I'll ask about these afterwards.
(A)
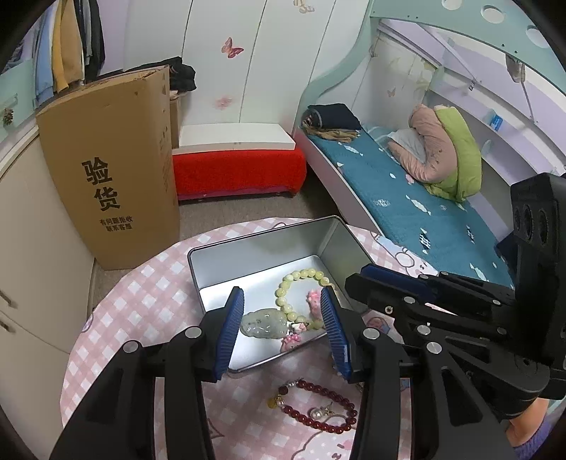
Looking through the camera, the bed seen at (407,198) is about 100.2 cm away.
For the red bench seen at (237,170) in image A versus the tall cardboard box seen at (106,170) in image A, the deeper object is the red bench.
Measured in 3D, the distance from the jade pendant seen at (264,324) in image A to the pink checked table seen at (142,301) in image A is 12.6 cm.
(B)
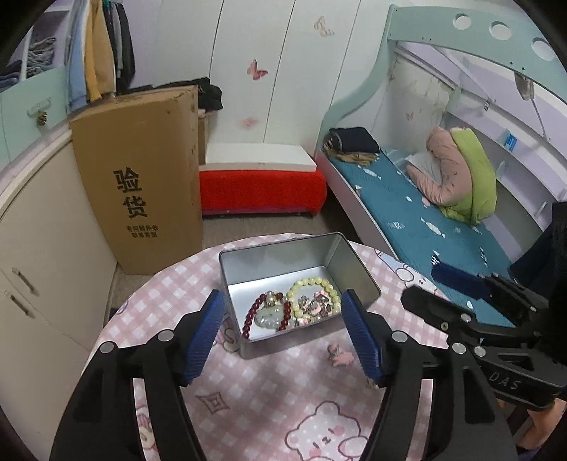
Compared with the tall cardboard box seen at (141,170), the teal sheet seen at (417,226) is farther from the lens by 34.9 cm.
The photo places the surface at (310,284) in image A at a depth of 23.1 cm.
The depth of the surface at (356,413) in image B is 16.8 cm.
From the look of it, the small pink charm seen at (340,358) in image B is 20.9 cm from the camera.
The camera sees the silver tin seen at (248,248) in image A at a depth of 18.4 cm.
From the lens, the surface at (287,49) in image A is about 94.4 cm away.
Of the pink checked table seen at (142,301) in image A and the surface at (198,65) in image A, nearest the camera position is the pink checked table seen at (142,301) in image A.
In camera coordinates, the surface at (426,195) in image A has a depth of 110.9 cm.
